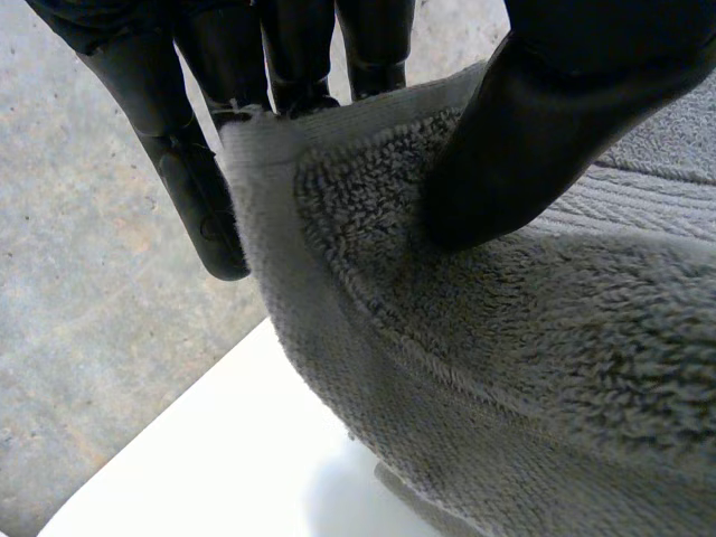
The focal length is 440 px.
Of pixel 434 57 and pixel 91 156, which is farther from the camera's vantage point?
pixel 434 57

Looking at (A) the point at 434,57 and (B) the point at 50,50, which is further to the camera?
(A) the point at 434,57

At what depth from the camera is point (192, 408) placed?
41.3cm

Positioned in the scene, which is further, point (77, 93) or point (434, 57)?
point (434, 57)

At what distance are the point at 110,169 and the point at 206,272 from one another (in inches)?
5.22

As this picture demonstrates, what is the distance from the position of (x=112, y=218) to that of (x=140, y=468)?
0.231m

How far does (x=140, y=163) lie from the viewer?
0.427m

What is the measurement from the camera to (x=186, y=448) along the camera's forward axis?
0.366 metres

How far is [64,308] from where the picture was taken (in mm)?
407

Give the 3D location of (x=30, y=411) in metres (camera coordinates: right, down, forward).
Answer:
(-0.302, 0.128, 0.400)

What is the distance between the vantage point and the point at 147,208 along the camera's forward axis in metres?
0.432

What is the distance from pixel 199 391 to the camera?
0.433 meters

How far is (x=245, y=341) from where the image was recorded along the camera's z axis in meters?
0.464

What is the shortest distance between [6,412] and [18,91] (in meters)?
0.287

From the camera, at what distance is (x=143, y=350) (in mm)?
436

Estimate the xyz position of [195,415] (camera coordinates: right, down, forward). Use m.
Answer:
(-0.150, 0.131, 0.400)

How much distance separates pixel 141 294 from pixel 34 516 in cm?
22.2

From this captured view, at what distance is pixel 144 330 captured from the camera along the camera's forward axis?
1.430ft

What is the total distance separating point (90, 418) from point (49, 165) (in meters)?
0.242

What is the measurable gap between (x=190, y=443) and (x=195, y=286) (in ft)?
0.515

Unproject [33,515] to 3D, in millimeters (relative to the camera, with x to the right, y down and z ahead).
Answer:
(-301, 225, 403)
